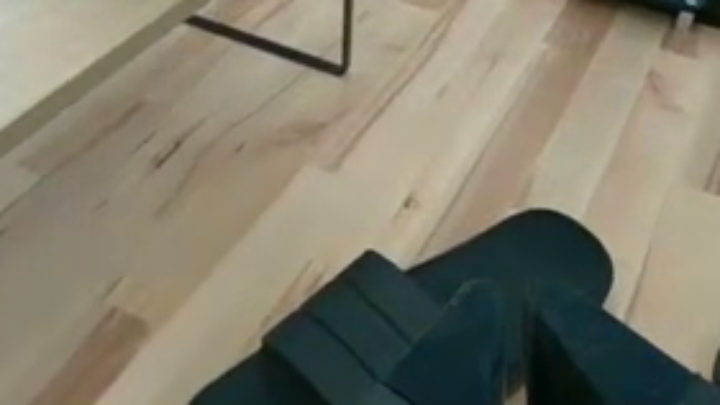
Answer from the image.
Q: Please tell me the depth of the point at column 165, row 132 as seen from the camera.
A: Maybe 22.2 inches.
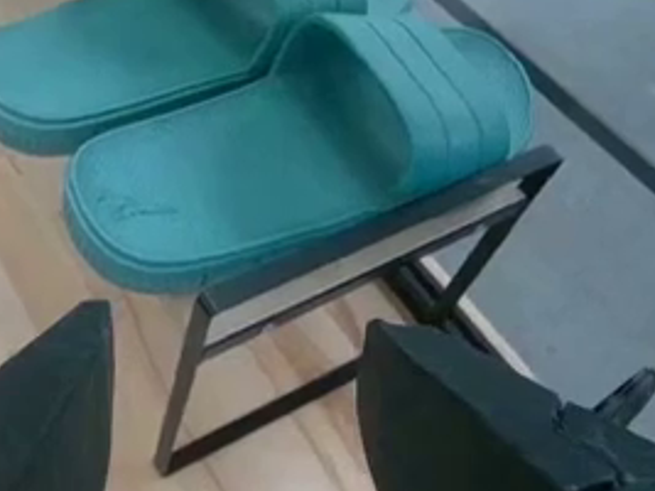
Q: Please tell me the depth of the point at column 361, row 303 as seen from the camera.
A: Maybe 21.8 inches.
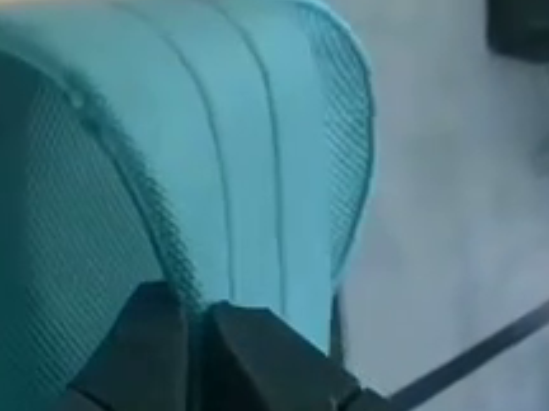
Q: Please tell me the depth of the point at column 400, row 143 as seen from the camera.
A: Maybe 87.8 inches.
